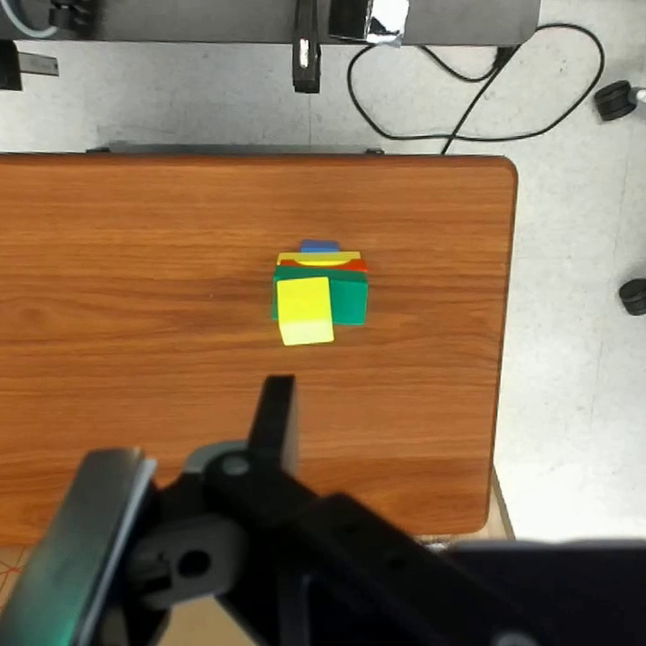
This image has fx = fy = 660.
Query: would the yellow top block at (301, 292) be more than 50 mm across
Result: no
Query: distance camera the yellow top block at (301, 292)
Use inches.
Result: around 14.2 in
